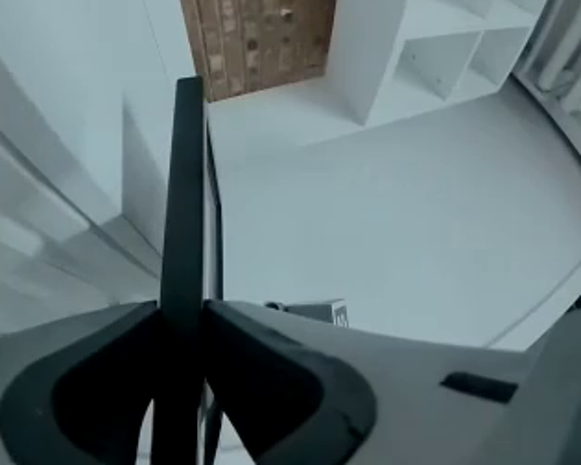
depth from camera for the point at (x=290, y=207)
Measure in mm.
807 mm
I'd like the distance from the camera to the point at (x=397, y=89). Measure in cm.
85.2 cm
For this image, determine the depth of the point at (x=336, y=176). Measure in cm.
81.5 cm
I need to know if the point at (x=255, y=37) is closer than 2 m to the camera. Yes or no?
yes
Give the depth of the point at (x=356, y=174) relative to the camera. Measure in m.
0.826 m
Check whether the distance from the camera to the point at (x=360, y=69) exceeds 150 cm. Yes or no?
no
